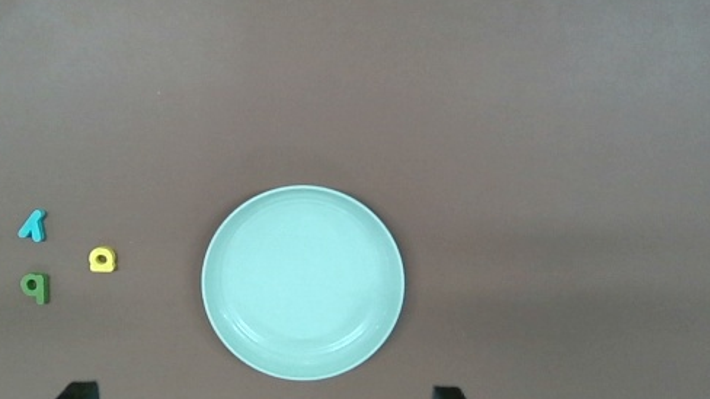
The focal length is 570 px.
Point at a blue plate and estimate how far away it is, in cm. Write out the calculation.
Pixel: (301, 278)
Edges: (202, 282), (403, 282)
Apparent span = 403 - 202 = 201 px
Real span ≈ 19.7 cm
Depth = focal length × real span / apparent span = 570 × 19.7 / 201 = 55.9 cm
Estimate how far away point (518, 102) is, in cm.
54.4
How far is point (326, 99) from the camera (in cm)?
54.7
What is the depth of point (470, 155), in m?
0.552
